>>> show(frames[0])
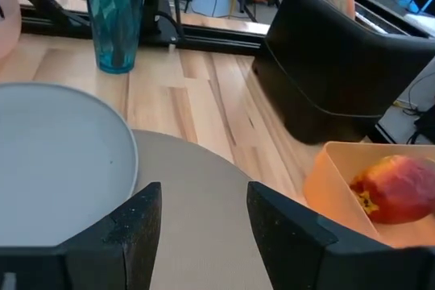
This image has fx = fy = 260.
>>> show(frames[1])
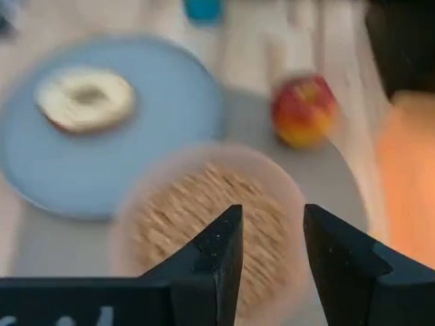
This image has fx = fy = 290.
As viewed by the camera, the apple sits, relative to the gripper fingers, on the right.
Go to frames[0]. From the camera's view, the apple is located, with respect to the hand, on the right.
